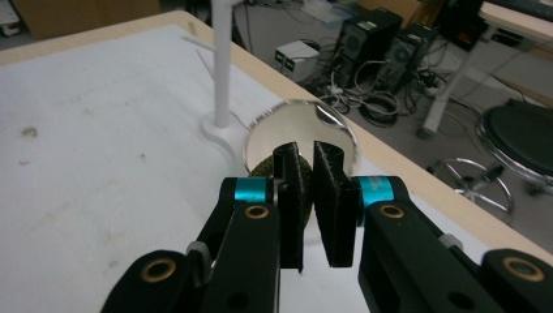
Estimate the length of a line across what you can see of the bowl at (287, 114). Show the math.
Real span: about 11.9 cm
Edges: (246, 134), (356, 138)
Span in pixels = sqrt((356 - 246)^2 + (138 - 134)^2) = 110 px
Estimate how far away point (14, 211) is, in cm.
30.7
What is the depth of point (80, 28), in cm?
172.9
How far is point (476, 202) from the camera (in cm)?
125.4
